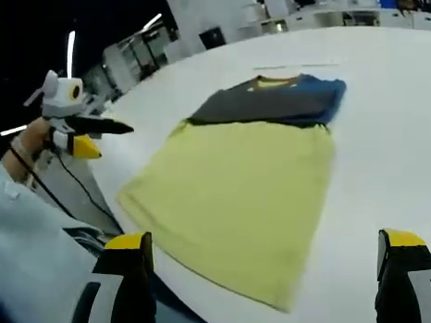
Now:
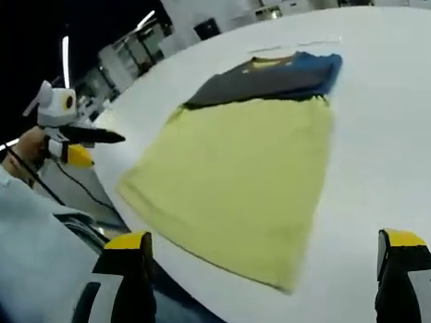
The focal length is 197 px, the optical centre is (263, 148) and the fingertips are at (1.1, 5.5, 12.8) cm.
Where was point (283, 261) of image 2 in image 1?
[281, 283]
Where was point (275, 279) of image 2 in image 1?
[273, 298]
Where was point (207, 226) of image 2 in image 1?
[209, 246]
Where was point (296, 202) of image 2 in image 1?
[295, 228]
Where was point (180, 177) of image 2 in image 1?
[183, 194]
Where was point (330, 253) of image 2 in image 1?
[327, 276]
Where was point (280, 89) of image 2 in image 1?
[284, 114]
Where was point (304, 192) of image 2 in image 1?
[304, 219]
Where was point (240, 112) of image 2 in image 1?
[243, 133]
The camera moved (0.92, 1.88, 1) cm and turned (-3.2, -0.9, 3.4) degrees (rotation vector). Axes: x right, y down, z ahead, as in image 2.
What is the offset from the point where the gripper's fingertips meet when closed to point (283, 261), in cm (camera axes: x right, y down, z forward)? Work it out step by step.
Match in image 1: (281, 283)
Lens distortion: too large to triangulate
Depth ≈ 14.3 cm
Right of the camera ≈ 1.6 cm
Down from the camera ≈ 9.4 cm
From the fingertips = (right, down, depth) - fingertips = (1.6, 9.4, 14.3) - (1.1, 5.5, 12.8) = (0.5, 3.9, 1.5) cm
Would closing now pinch that exact spot? no
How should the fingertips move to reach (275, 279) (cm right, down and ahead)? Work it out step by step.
Match in image 1: (273, 298)
Lens distortion: too large to triangulate
Depth ≈ 13.4 cm
Right of the camera ≈ 0.9 cm
Down from the camera ≈ 10.6 cm
From the fingertips = (right, down, depth) - fingertips = (0.9, 10.6, 13.4) - (1.1, 5.5, 12.8) = (-0.2, 5.1, 0.6) cm
Would closing now pinch that exact spot? no
